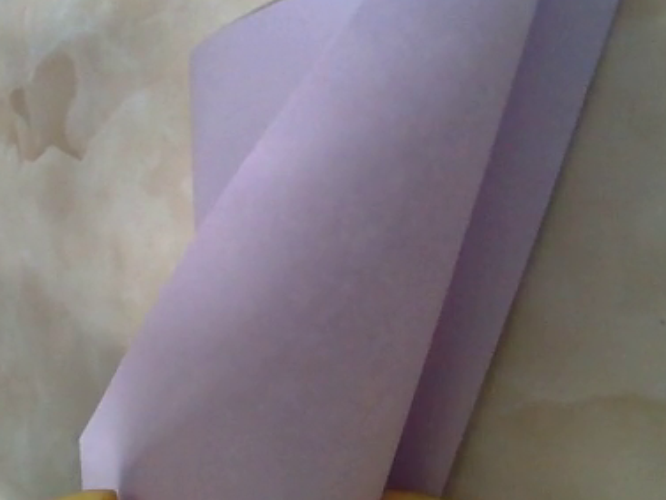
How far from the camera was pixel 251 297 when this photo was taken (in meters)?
0.084

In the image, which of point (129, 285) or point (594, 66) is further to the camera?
point (129, 285)

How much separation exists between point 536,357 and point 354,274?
0.082ft

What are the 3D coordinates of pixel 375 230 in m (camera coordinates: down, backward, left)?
(-0.002, -0.079, -0.004)

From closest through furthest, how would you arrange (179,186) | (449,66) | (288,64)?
(449,66)
(288,64)
(179,186)

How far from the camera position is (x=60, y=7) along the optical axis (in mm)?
167

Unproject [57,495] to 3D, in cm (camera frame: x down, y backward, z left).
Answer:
(6.6, -17.8, 7.4)

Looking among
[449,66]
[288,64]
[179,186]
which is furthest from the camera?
[179,186]

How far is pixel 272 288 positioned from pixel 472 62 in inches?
1.30

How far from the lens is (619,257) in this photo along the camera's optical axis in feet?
0.262

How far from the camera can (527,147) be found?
86 mm

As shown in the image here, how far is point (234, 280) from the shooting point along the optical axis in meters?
0.085

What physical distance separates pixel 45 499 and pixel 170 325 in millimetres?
123

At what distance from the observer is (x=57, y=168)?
0.561 feet

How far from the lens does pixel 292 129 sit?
0.261 feet

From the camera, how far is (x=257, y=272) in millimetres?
83

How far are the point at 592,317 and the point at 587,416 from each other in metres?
0.011

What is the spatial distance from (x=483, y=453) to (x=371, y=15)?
5.6cm

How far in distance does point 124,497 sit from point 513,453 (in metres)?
0.053

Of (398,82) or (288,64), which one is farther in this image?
(288,64)

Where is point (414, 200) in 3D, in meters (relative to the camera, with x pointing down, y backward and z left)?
(-0.005, -0.078, -0.009)

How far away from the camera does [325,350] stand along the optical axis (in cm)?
8.2

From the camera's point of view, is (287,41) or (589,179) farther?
(287,41)
